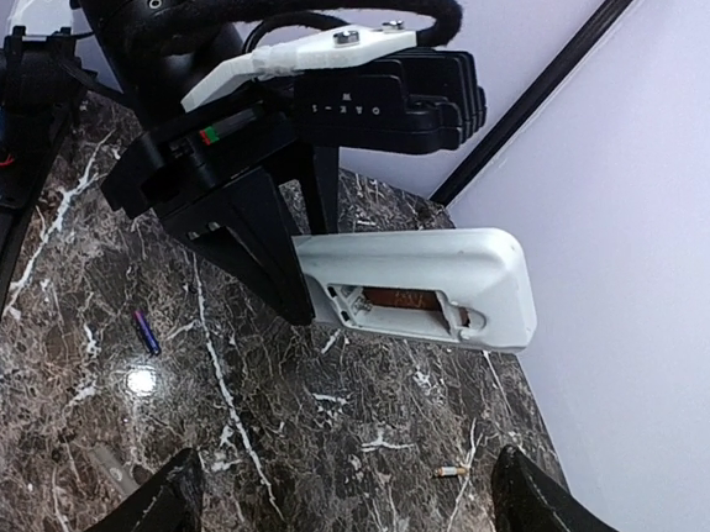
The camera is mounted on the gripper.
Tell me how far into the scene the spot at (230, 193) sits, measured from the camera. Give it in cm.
13.7 cm

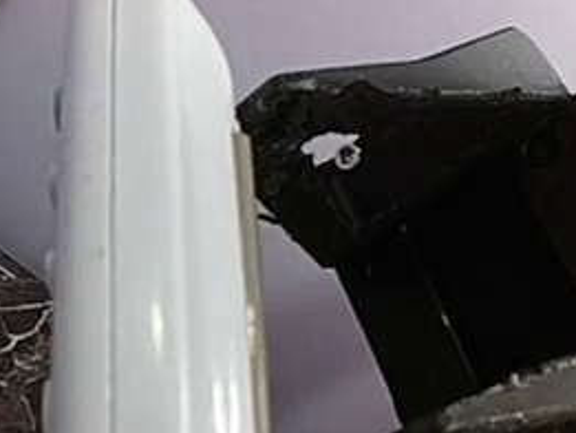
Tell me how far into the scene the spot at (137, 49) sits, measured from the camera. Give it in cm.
8.6 cm

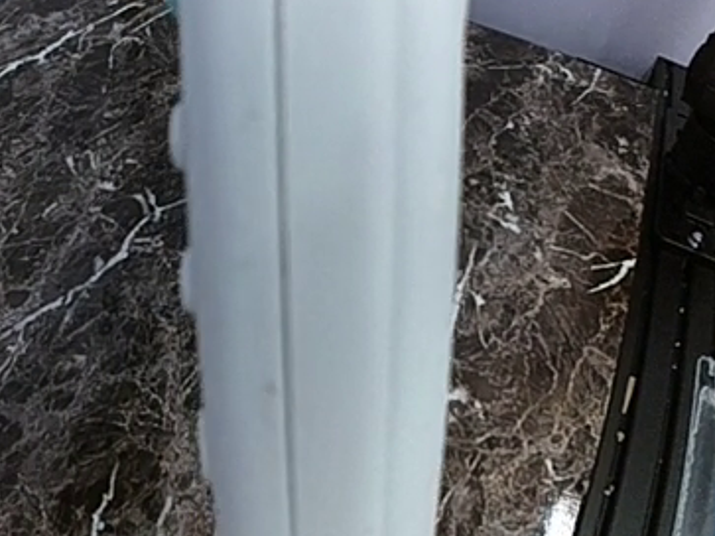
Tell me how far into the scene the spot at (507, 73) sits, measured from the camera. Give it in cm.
62.7 cm

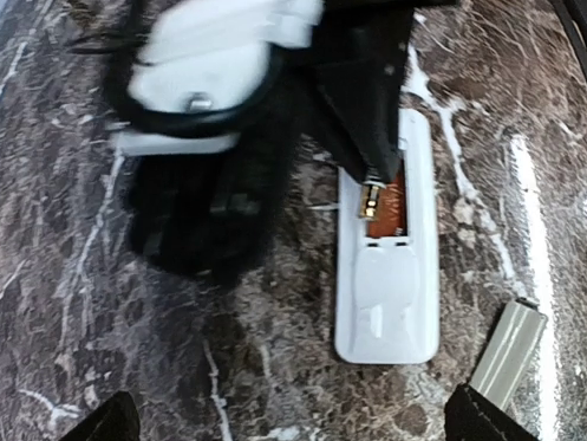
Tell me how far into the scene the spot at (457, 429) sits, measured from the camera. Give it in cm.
8.7 cm

